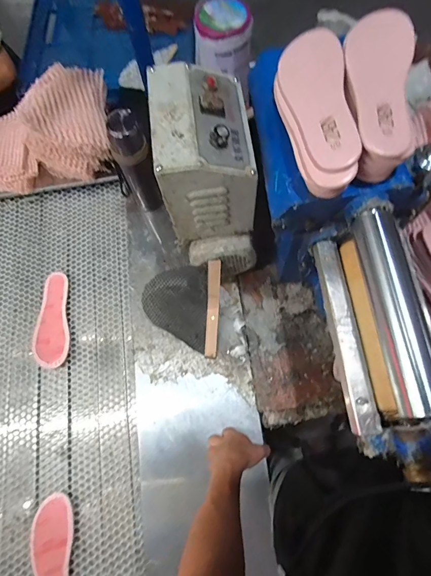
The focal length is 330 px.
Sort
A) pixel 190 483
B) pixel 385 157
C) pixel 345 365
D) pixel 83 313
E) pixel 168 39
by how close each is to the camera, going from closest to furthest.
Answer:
pixel 385 157 < pixel 345 365 < pixel 190 483 < pixel 83 313 < pixel 168 39

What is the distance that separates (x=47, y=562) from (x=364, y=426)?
657mm

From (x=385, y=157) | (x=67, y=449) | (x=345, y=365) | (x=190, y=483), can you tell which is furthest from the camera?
(x=67, y=449)

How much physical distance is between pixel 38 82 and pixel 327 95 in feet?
2.322

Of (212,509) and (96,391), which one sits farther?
(96,391)

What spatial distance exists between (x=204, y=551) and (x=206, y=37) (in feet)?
3.068

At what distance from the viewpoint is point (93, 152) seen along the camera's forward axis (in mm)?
782

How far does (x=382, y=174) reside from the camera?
413mm

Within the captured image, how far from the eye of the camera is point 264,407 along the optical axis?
2.198 feet

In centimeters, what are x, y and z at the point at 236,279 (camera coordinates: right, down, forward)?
(4.8, -2.0, 77.0)

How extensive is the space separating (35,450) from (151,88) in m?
0.748

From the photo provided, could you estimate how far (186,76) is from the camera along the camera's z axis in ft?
1.610

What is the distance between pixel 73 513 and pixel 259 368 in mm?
476

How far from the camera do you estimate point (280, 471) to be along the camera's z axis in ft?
2.052

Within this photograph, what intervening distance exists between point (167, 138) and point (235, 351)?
44.3 centimetres

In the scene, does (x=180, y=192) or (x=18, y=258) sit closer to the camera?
(x=180, y=192)

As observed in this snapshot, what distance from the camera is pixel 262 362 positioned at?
700 millimetres

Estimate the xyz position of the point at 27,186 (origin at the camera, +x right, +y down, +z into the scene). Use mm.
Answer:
(-494, -266, 881)

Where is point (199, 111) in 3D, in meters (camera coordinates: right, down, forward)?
(-0.023, -0.248, 0.472)

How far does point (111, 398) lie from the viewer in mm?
749

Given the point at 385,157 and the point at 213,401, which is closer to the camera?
the point at 385,157

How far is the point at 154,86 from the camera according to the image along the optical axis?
0.485m

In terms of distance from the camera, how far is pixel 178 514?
63.4cm
